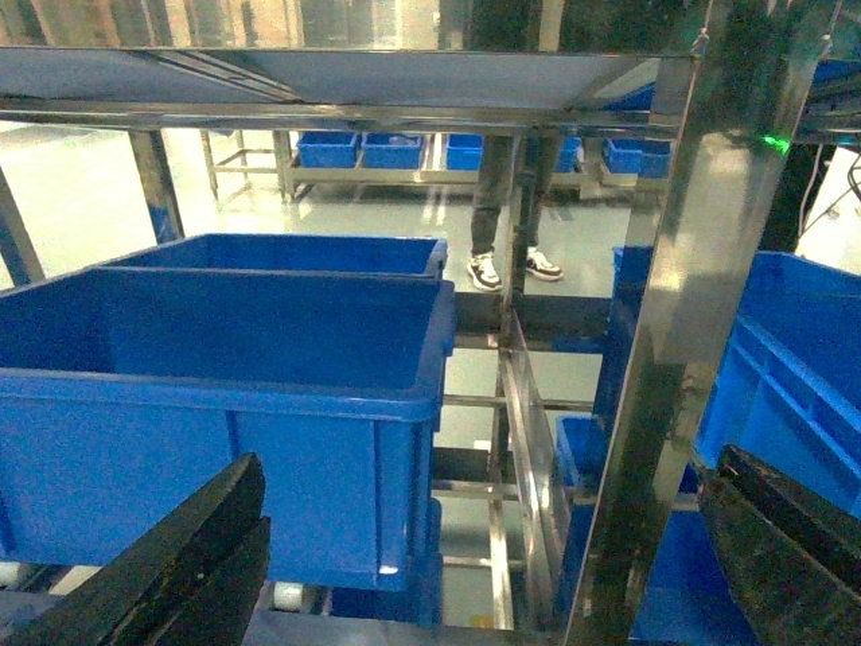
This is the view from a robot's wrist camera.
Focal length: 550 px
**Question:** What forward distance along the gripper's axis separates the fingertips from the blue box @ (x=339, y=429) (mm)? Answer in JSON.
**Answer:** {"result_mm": 205}

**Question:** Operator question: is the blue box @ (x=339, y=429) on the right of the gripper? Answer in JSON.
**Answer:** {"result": false}

